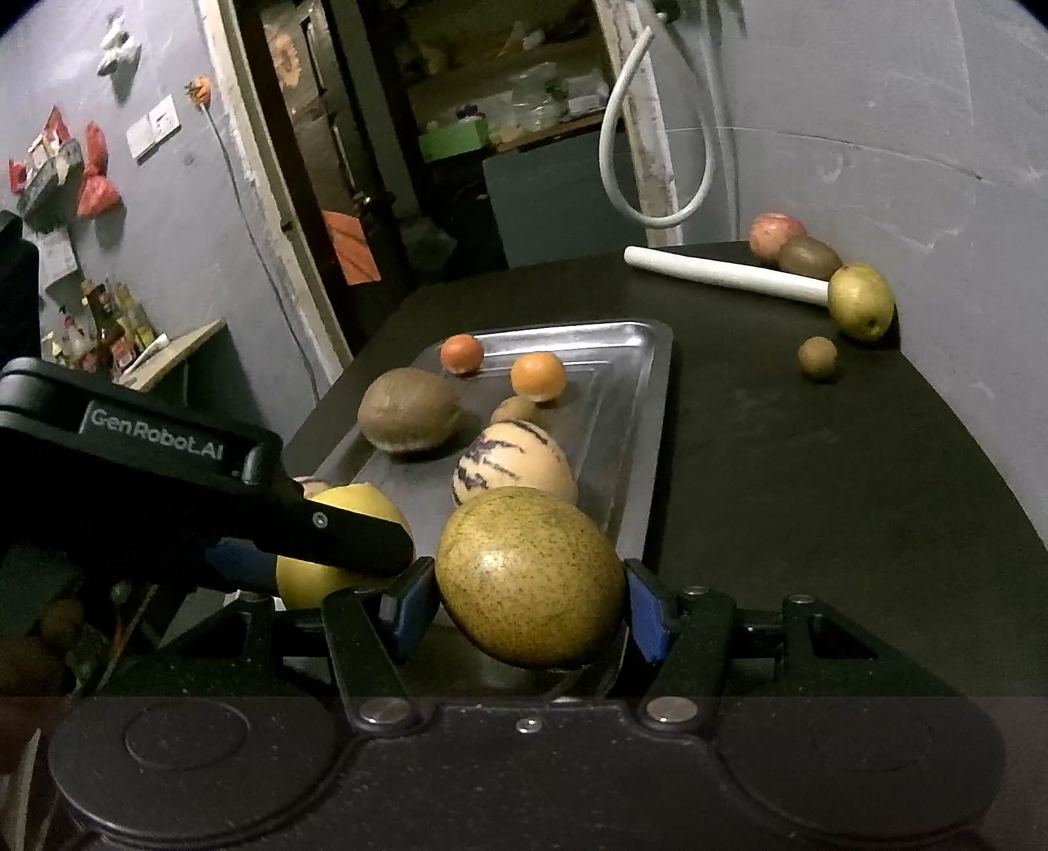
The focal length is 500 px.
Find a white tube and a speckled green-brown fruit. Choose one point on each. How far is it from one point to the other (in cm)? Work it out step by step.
White tube: at (718, 273), depth ≈ 39.9 cm
Speckled green-brown fruit: at (529, 577), depth ≈ 11.5 cm
Offset across the image ≈ 25.3 cm
Depth offset = 39.9 - 11.5 = 28.4 cm
Straight-line distance = √(offset across the image² + depth offset²) = √(25.3² + 28.4²) = 38.0 cm
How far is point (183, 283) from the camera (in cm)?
89.6
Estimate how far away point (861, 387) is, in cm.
25.8
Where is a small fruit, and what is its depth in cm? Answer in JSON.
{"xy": [860, 300], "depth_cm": 27.1}
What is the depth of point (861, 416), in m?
0.239
